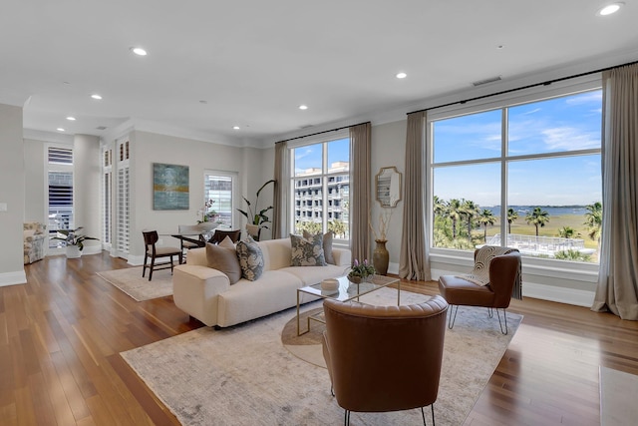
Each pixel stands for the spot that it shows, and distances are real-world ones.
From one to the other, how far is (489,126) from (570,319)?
2.98 m

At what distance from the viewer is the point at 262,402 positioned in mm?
2090

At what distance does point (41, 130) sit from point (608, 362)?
36.5ft

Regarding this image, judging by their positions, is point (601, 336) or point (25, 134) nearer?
point (601, 336)

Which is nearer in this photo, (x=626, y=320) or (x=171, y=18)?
(x=171, y=18)

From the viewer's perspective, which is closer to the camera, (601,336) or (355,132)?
(601,336)

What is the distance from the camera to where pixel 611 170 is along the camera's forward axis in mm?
3785

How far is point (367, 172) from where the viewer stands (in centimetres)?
620

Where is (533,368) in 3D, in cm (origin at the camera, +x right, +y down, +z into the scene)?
(176, 128, 255)

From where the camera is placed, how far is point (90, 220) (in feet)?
27.1

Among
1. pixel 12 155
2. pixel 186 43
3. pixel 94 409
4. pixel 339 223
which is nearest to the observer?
pixel 94 409

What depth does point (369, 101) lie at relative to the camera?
5.46 m

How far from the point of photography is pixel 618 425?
191 cm

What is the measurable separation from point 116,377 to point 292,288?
1.87m

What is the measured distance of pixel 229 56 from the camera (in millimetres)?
3756

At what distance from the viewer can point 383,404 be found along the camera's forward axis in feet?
5.36

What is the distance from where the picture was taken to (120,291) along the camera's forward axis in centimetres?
463

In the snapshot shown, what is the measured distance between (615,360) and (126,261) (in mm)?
8095

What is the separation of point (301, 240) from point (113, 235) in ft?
18.8

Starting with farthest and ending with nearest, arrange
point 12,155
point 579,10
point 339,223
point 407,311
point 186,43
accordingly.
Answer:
point 339,223
point 12,155
point 186,43
point 579,10
point 407,311

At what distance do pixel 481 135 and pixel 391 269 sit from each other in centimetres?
284

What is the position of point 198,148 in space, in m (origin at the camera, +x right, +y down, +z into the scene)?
(-2.97, -1.60, 7.68)

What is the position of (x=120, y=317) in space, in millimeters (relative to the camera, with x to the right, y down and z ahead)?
(-2302, 1212, 3596)
